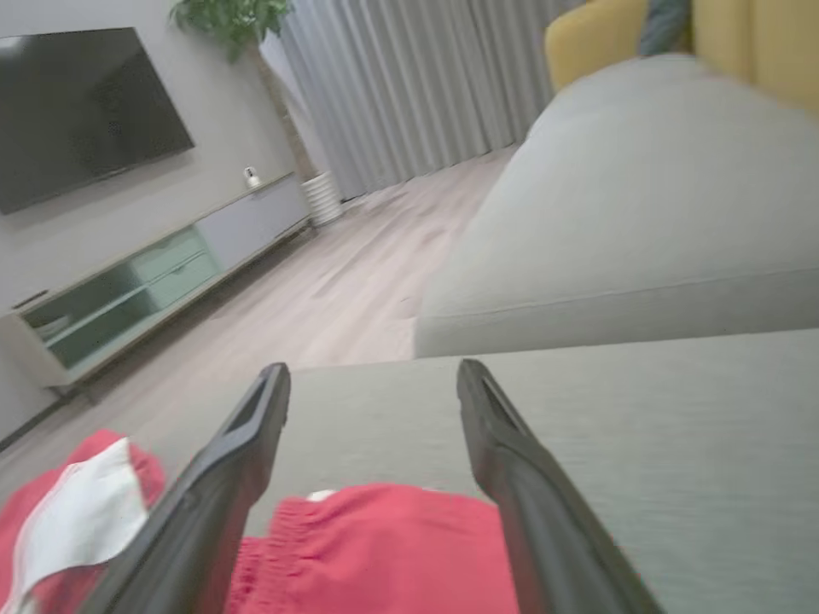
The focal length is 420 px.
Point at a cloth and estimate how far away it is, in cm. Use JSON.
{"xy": [376, 545], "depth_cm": 16.7}
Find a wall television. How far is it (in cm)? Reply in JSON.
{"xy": [43, 110], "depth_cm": 197.3}
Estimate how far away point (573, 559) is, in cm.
5.9
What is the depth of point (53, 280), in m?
2.044
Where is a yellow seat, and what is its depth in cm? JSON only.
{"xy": [803, 52], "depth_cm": 70.3}
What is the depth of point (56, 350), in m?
1.840
